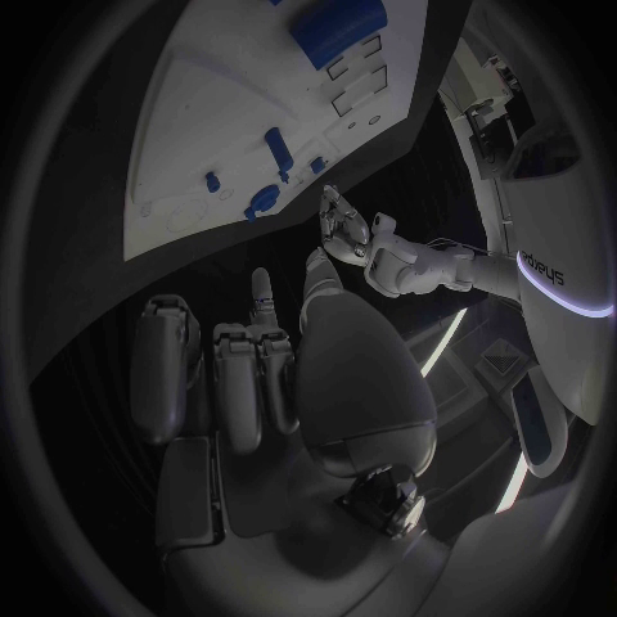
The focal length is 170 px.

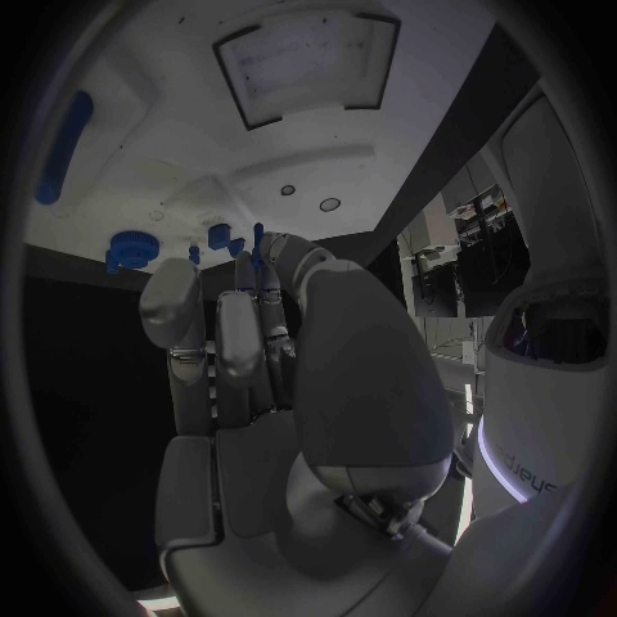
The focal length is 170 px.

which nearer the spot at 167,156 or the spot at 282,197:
The spot at 167,156
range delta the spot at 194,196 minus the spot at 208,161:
0.025 m
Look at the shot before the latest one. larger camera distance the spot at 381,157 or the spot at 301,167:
The spot at 381,157
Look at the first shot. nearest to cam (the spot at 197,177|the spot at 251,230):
The spot at 197,177
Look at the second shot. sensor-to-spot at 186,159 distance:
0.086 m
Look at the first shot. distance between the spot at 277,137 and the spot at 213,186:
0.077 m
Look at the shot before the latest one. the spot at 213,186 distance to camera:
0.143 m
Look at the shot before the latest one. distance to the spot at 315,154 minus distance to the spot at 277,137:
0.117 m
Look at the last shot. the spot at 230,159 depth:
0.101 m
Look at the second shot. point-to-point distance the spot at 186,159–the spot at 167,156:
0.014 m
